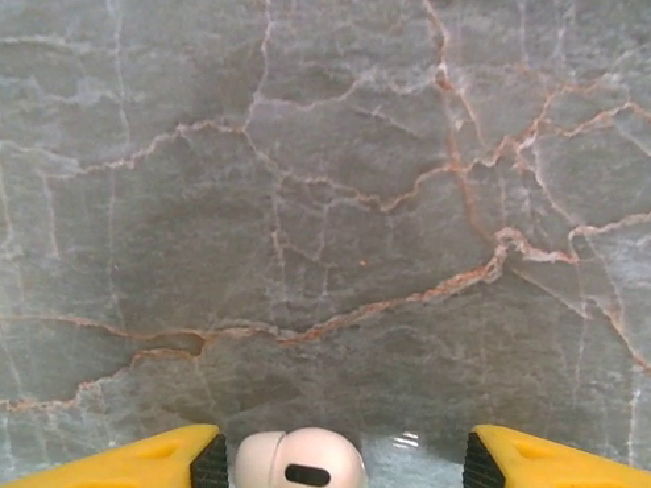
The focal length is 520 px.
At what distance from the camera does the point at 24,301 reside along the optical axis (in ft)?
0.295

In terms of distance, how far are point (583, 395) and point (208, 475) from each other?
6.7cm

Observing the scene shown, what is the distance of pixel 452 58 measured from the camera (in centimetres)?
7.8

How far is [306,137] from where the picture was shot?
0.267 feet

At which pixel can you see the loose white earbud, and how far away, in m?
(299, 476), 0.083 m

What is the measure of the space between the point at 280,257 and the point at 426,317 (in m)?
0.027

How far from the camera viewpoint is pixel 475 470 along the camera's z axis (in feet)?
0.281

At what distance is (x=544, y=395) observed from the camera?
0.091 m

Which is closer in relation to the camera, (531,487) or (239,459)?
(531,487)

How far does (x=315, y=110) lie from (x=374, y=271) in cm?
2.8

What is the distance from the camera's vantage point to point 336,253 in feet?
0.281

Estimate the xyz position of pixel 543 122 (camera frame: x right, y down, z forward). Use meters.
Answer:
(0.034, -0.019, 0.079)

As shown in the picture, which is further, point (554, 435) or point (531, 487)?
point (554, 435)

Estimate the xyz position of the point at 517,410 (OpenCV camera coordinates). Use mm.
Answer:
(35, 30, 92)

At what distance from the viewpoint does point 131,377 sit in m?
0.093

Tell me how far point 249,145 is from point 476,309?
4.7 cm

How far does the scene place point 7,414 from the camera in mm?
96
